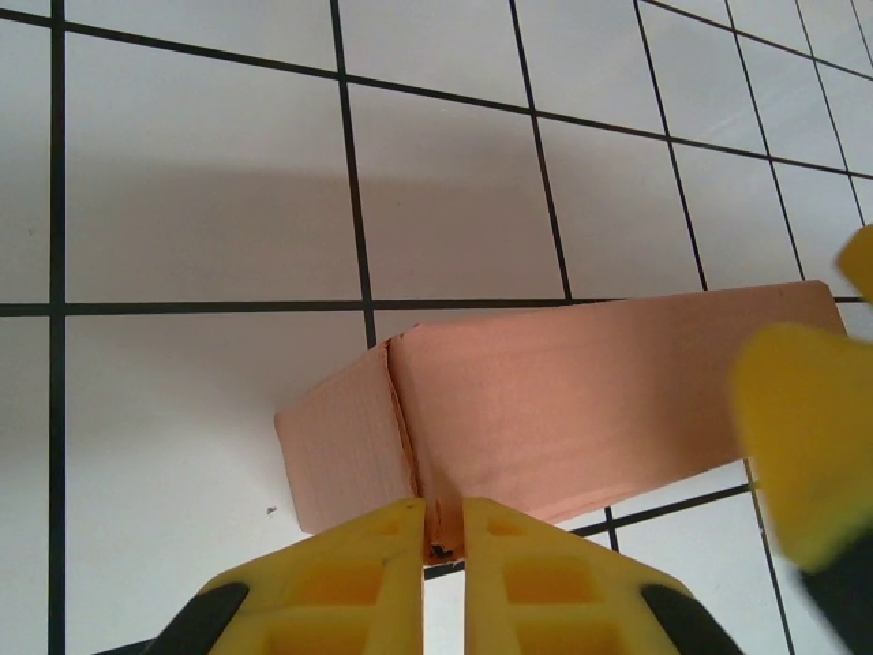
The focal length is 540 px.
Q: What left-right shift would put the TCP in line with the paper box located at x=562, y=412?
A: right by 2.4 cm
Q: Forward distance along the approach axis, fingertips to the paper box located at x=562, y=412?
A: 2.0 cm
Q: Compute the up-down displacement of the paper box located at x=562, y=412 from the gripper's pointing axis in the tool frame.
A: up by 1.0 cm
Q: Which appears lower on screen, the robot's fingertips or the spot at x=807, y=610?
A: the spot at x=807, y=610
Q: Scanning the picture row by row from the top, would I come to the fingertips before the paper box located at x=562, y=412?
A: no
